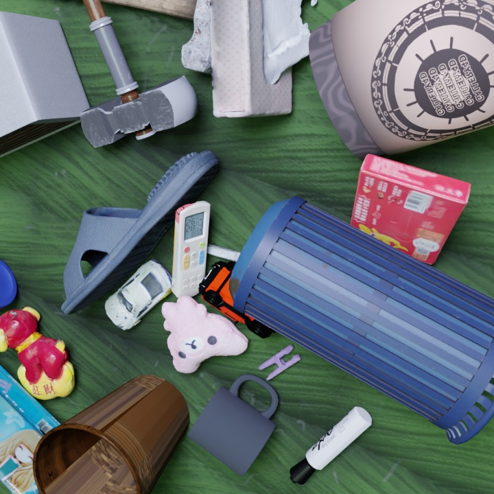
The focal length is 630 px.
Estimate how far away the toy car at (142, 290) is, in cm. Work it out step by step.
Edges: (111, 321), (166, 270)
Actual size across the line of sight ≈ 9.1 cm
Size in the image = √((166 − 111)² + (321 − 270)²) = 75 px
Depth = focal length × actual size ÷ size in the image = 630 × 9.1 ÷ 75 = 76.4 cm
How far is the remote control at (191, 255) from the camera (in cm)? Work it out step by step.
Edges: (194, 202), (189, 297)
Actual size across the line of sight ≈ 10.5 cm
Size in the image = √((194 − 189)² + (297 − 202)²) = 95 px
Depth = focal length × actual size ÷ size in the image = 630 × 10.5 ÷ 95 = 69.6 cm
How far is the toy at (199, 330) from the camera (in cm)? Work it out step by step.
Edges: (173, 364), (247, 338)
Actual size across the line of sight ≈ 9.1 cm
Size in the image = √((247 − 173)² + (364 − 338)²) = 78 px
Depth = focal length × actual size ÷ size in the image = 630 × 9.1 ÷ 78 = 73.5 cm
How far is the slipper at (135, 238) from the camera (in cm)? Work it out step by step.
Edges: (61, 309), (215, 156)
Actual size across the line of sight ≈ 24.6 cm
Size in the image = √((215 − 61)² + (309 − 156)²) = 217 px
Depth = focal length × actual size ÷ size in the image = 630 × 24.6 ÷ 217 = 71.4 cm
